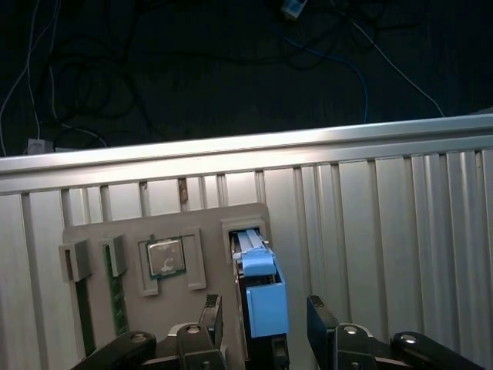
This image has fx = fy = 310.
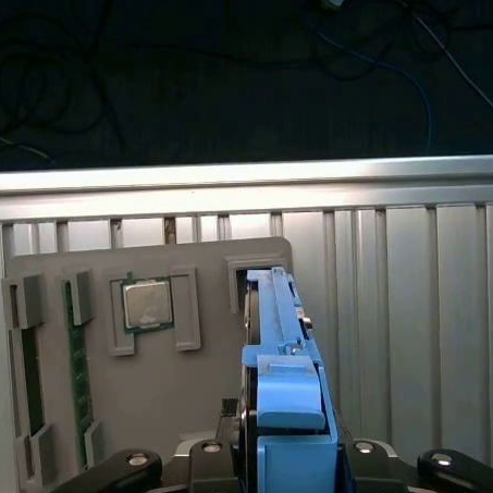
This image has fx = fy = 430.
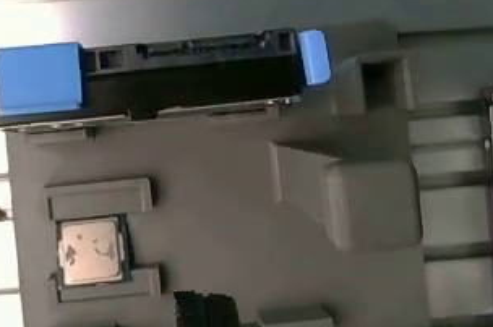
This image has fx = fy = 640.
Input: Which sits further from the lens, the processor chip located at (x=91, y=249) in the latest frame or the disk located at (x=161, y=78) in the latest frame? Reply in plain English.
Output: Of the disk located at (x=161, y=78) in the latest frame and the processor chip located at (x=91, y=249) in the latest frame, the more remote from the camera is the processor chip.
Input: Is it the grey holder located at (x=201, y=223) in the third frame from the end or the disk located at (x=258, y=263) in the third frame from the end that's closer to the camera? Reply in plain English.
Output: In the depth comparison of the grey holder located at (x=201, y=223) in the third frame from the end and the disk located at (x=258, y=263) in the third frame from the end, the closer one is the disk.
